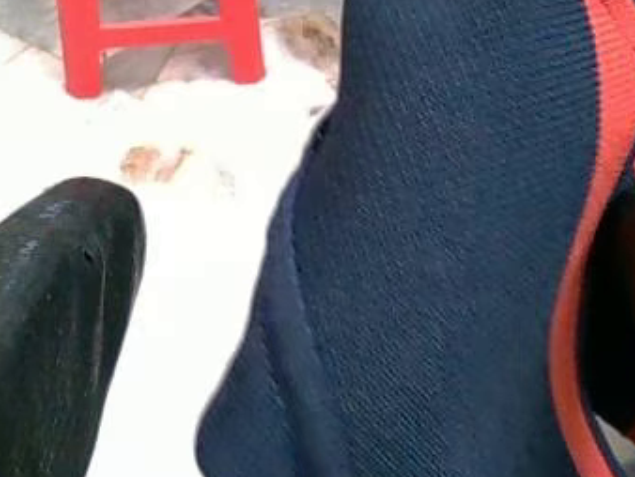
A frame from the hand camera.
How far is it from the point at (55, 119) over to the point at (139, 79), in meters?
0.154 meters

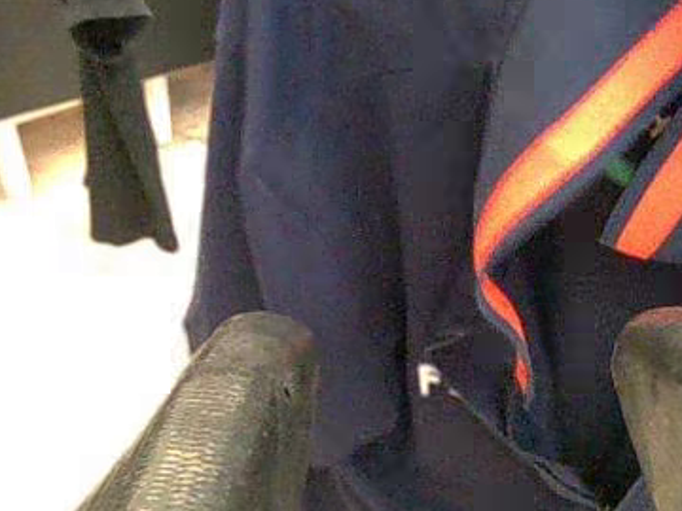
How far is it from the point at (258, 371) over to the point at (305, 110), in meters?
0.232 meters

